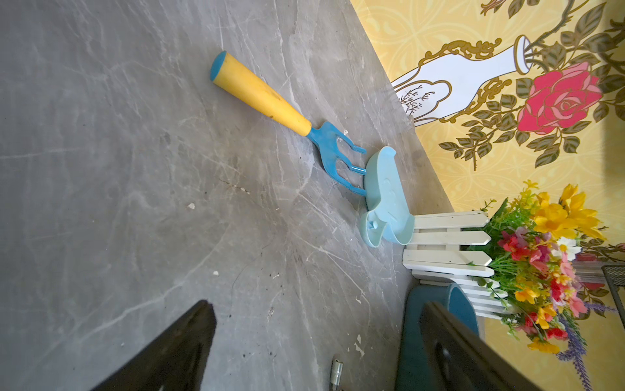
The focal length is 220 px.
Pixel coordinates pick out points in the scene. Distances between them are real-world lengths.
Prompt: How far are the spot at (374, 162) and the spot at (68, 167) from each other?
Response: 299 mm

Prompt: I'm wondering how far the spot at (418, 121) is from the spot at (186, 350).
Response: 581 mm

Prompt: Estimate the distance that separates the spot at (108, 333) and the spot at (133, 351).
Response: 17 mm

